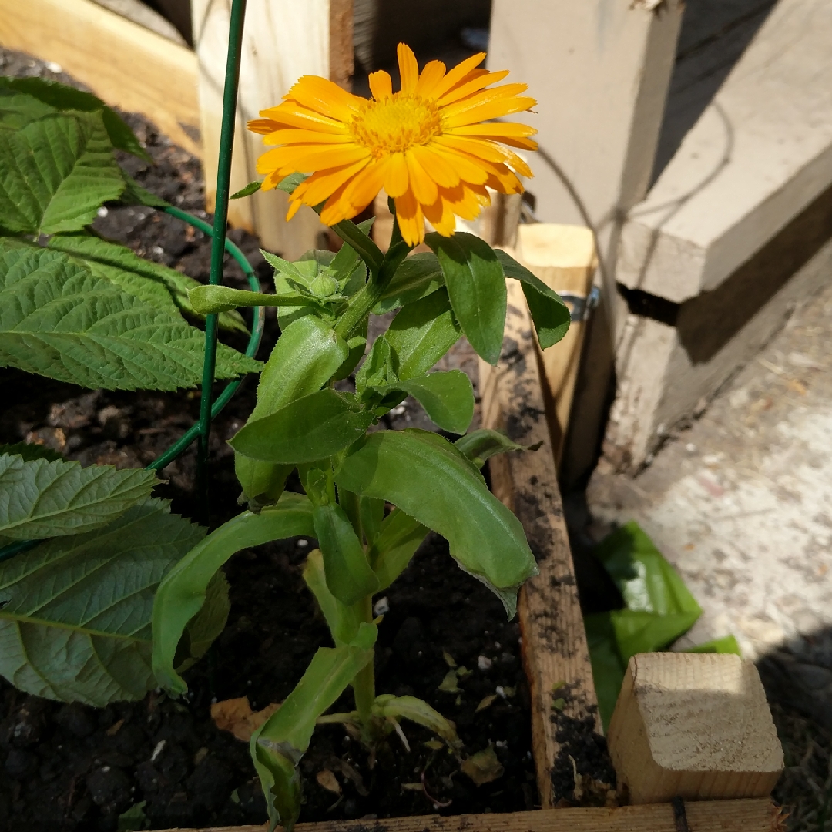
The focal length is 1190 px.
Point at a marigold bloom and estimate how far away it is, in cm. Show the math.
Pixel: (398, 143)
Edges: (261, 156), (536, 131)
Span in the image = √((536 − 261)² + (156 − 131)²) = 276 px
Physical span ≈ 7.6 cm
Depth = focal length × physical span / span in the image = 1190 × 7.6 / 276 = 32.8 cm
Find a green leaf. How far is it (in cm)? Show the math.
Pixel: (205, 568)
Edges: (153, 671), (288, 494)
Span in the image = √((288 − 153)² + (671 − 494)²) = 223 px
Physical span ≈ 7.2 cm
Depth = focal length × physical span / span in the image = 1190 × 7.2 / 223 = 38.4 cm
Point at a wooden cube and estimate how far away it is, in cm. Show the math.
Pixel: (694, 729)
Edges: (614, 711), (780, 748)
Span in the image = √((780 − 614)² + (748 − 711)²) = 170 px
Physical span ≈ 5.7 cm
Depth = focal length × physical span / span in the image = 1190 × 5.7 / 170 = 39.9 cm
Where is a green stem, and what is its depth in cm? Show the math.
Pixel: (366, 673)
Edges: (364, 731), (367, 595)
Span in the image = √((367 − 364)² + (731 − 595)²) = 136 px
Physical span ≈ 5.1 cm
Depth = focal length × physical span / span in the image = 1190 × 5.1 / 136 = 44.6 cm
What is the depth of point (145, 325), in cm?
44.5
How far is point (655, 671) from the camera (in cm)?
40.6
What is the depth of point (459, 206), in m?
0.320
